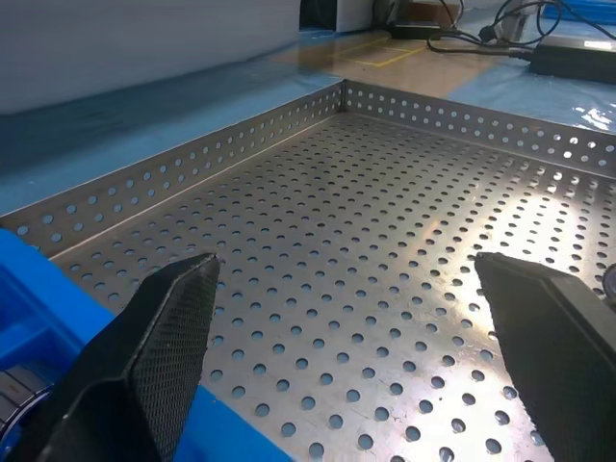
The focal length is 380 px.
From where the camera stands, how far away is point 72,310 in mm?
140

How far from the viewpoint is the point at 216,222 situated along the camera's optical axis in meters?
0.270

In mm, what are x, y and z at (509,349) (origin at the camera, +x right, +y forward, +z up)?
(47, 88, -27)

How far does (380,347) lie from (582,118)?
1.506ft

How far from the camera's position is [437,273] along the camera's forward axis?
243mm

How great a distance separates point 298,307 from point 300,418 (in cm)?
6.2

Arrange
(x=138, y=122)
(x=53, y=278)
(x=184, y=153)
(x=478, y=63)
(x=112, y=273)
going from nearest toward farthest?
(x=53, y=278)
(x=112, y=273)
(x=184, y=153)
(x=138, y=122)
(x=478, y=63)

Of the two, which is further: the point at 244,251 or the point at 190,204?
the point at 190,204

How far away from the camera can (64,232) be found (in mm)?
240

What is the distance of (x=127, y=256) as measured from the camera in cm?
24.1

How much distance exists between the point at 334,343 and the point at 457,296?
8.4cm

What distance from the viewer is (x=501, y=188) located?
33.0cm

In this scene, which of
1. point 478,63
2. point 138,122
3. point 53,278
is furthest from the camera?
point 478,63

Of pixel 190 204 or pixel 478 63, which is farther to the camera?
pixel 478 63

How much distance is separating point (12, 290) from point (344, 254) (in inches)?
6.96

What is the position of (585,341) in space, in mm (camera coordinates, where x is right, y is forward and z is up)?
(48, 64, -19)

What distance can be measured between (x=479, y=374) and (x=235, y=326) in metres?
0.127

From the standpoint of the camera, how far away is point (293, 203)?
0.295 meters

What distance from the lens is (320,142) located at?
0.392 m

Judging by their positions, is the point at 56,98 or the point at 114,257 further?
the point at 56,98

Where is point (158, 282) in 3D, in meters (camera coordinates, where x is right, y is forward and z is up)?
(-0.032, 0.079, -0.010)

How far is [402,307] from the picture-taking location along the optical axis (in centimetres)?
21.7

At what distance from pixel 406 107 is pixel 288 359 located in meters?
0.347
